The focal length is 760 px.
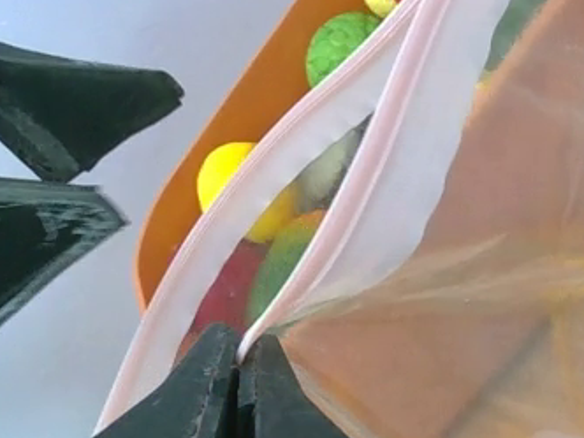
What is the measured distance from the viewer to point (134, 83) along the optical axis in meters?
0.293

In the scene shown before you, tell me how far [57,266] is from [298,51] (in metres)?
0.404

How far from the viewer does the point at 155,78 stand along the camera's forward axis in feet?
0.956

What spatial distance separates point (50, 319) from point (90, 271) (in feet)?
0.217

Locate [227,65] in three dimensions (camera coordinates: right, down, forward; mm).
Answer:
(-74, -174, 871)

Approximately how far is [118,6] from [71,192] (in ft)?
2.097

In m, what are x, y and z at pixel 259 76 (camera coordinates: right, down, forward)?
(-0.026, -0.110, 0.593)

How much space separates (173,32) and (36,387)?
1.359ft

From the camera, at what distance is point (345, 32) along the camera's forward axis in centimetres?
54.6

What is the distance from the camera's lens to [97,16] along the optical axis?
79.3 centimetres

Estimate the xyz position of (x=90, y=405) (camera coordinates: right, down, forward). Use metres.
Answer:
(-0.226, 0.209, 0.831)

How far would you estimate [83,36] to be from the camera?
78.8 centimetres

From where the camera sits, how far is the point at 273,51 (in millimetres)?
589

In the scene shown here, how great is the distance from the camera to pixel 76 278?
80.7 centimetres

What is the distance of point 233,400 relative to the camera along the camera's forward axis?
106 millimetres

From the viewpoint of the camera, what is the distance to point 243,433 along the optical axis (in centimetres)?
9.9
